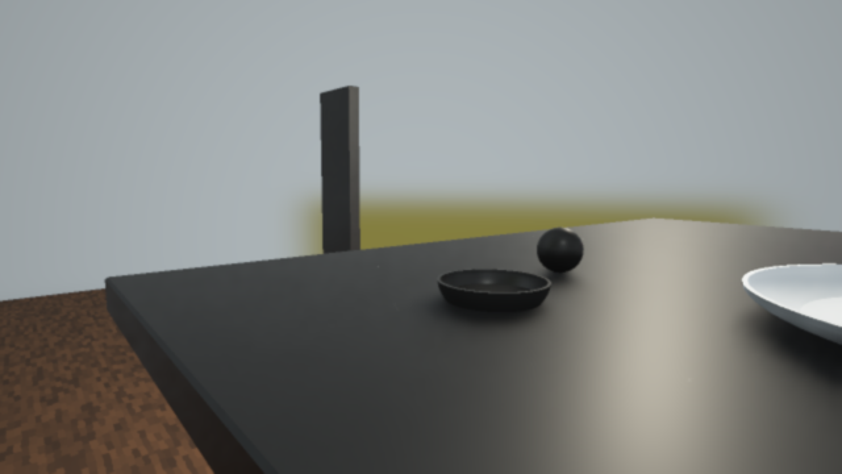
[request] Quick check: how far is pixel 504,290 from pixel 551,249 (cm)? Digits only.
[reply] 8.5
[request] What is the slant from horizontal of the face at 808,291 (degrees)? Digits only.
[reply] 18
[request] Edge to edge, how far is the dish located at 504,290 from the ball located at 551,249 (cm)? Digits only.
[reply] 6.0
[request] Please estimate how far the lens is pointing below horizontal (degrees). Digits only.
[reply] 7
